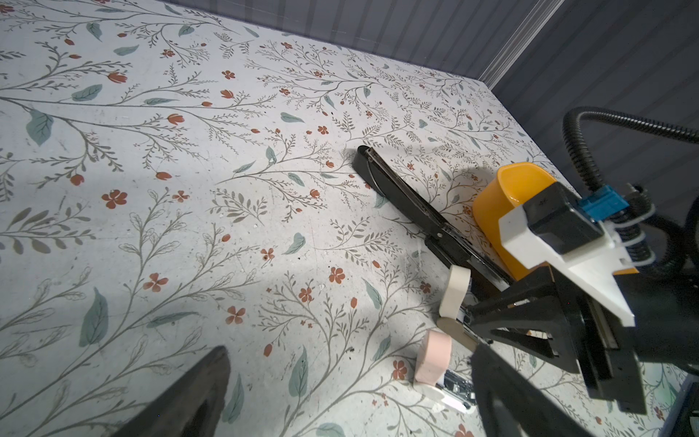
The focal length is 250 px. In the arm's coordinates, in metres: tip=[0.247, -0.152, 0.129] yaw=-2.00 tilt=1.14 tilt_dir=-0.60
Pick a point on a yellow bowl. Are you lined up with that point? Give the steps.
Yellow bowl: pixel (495, 204)
Where the gripper would land if lowered straight down: (293, 387)
Offset right in the image ~ 0.234 m
Offset up in the image ~ 0.192 m
Image right, in the arm's axes = (cos(yaw), sin(yaw)) = (cos(-2.00), sin(-2.00)) = (-0.416, -0.909)
Image up, in the arm's axes = (-sin(yaw), cos(yaw)) = (0.909, -0.416)
Move = offset right * image right + offset up * image up = 0.234 * (-0.416, -0.909) + 0.192 * (0.909, -0.416) = (0.077, -0.293) m
Target = tip + move = (0.247, -0.152) + (0.077, -0.293) = (0.324, -0.445) m
Distance to move = sqrt(0.077**2 + (-0.293)**2) = 0.303 m
Lined up (within 0.02 m)? 0.303 >= 0.02, so no
